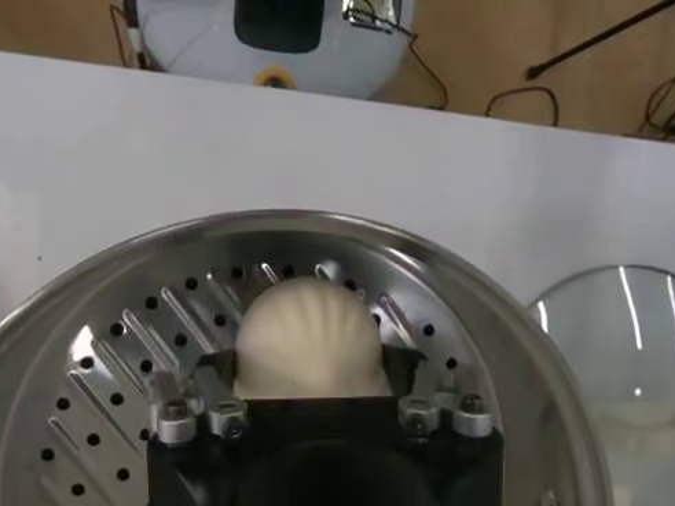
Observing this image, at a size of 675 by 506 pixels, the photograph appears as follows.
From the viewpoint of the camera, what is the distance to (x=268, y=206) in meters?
0.396

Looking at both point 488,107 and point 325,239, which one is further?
point 488,107

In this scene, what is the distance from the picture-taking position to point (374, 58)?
0.970 metres

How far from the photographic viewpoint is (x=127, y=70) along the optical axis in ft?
1.194

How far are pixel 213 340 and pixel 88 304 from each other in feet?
0.220

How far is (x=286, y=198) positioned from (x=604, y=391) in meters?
0.374

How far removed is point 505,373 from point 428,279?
0.073m

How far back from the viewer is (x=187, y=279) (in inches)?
9.42

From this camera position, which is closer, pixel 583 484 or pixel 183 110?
pixel 583 484

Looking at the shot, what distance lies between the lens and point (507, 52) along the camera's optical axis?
1301 mm

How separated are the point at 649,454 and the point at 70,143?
553 mm

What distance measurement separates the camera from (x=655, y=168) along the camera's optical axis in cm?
49.0

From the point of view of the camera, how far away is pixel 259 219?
0.178 metres

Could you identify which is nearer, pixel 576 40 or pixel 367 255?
pixel 367 255

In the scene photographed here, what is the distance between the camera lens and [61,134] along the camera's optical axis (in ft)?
1.156

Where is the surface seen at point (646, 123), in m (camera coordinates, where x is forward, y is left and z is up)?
(1.419, -0.912, 0.384)

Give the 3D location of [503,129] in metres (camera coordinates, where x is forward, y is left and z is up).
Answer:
(0.447, -0.157, 0.117)

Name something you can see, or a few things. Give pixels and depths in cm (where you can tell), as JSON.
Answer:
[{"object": "baozi", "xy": [311, 337]}, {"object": "perforated tray", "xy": [120, 385], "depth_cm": 23.2}]
